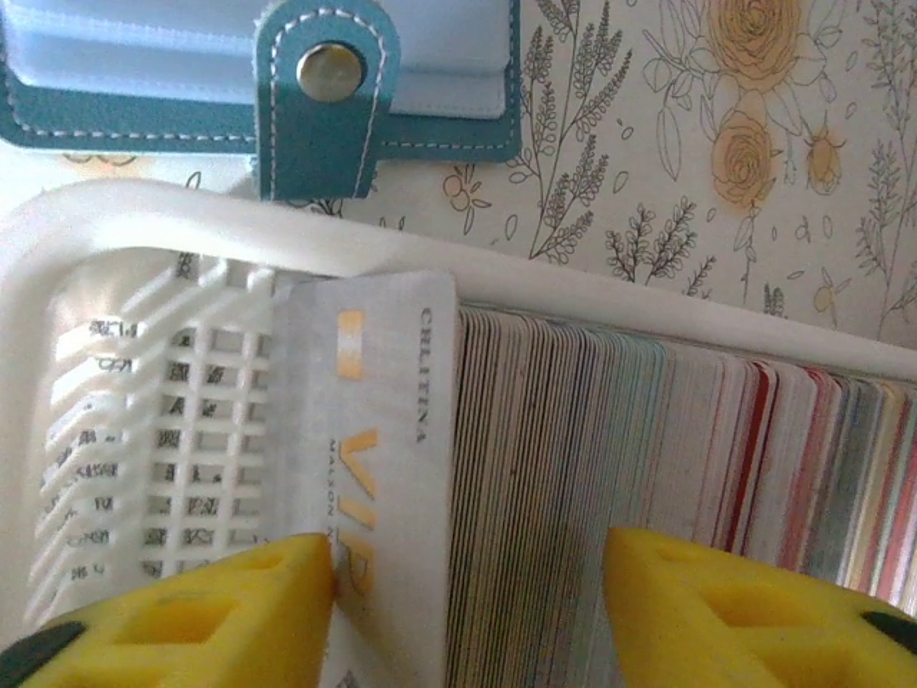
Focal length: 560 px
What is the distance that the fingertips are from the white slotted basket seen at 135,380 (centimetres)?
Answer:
Around 7.6 centimeters.
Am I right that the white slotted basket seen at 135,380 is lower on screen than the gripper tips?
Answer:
No.
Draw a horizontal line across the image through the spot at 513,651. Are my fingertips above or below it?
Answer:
Above.
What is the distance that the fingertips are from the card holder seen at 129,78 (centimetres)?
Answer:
Around 10.4 centimeters.
